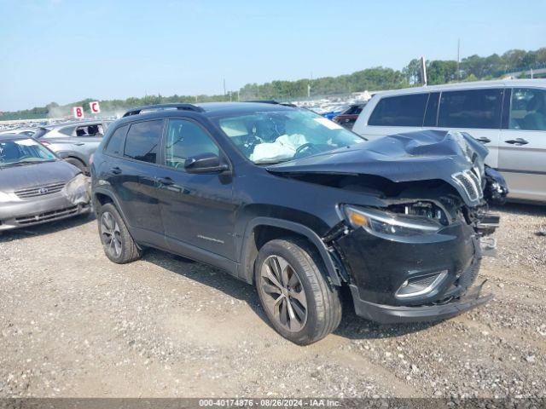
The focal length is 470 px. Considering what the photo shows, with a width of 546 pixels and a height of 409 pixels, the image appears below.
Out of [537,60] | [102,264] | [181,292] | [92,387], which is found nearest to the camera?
[92,387]

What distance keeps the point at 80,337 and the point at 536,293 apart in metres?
3.88

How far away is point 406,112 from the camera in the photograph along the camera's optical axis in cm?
728

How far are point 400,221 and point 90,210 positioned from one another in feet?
21.0

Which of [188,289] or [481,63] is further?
[481,63]

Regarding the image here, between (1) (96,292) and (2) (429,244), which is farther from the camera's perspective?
(1) (96,292)

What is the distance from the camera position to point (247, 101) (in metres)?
5.27

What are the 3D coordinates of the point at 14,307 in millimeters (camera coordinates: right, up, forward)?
(-2528, -1004, 4609)

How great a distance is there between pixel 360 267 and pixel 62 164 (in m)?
6.75

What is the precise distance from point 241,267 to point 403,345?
1388 millimetres

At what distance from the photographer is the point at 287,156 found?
4.03 m

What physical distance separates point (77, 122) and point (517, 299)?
40.6 feet

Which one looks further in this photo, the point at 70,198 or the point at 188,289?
the point at 70,198

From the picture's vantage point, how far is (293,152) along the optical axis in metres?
4.14

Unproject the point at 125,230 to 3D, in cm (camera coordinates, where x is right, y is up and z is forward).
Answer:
(-168, -30, 540)

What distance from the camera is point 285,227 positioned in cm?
338

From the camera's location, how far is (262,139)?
4.18 meters

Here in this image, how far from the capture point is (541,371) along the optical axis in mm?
3010

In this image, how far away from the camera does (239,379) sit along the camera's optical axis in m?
3.18

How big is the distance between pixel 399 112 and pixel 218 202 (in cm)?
444

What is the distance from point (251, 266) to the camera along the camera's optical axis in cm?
384

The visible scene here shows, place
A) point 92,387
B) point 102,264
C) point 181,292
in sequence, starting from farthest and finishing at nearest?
1. point 102,264
2. point 181,292
3. point 92,387

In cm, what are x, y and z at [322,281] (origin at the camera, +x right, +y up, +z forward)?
(34, -53, 325)
